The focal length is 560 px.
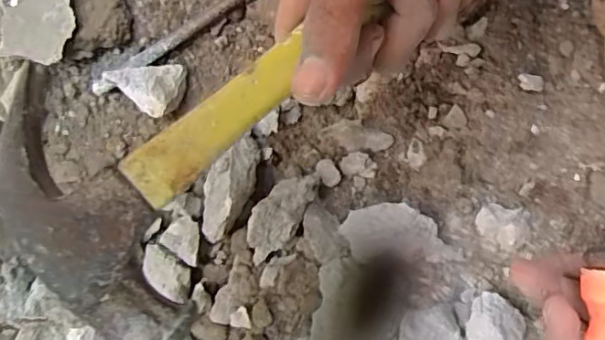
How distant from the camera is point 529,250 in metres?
0.338

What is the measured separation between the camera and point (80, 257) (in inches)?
8.06

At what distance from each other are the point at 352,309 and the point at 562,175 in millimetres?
151

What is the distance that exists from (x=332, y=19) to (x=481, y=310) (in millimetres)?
208

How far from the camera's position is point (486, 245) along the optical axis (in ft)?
1.114

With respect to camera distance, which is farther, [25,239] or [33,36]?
[33,36]

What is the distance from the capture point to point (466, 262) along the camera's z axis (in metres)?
0.338

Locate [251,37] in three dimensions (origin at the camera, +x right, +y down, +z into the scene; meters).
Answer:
(-0.033, -0.088, 0.363)

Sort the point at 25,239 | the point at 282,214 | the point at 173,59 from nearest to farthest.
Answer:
the point at 25,239
the point at 282,214
the point at 173,59

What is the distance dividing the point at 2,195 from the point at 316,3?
0.419 ft

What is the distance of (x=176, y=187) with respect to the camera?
0.708 ft

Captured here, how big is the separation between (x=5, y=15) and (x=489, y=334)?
1.163 ft

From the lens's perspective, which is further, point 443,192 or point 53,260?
point 443,192

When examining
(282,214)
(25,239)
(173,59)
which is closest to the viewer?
(25,239)

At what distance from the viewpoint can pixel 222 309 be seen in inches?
13.13

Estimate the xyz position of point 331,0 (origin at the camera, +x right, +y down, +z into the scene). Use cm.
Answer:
(1.1, -6.3, 20.2)

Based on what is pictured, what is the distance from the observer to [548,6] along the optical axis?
1.140ft

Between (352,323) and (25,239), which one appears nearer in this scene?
(25,239)

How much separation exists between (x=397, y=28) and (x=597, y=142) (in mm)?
178

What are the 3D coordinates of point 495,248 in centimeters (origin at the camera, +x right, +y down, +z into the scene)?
(11.7, 4.6, 34.0)

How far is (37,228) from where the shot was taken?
201 millimetres

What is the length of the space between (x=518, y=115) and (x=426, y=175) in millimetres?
70

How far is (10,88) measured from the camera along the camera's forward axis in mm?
362
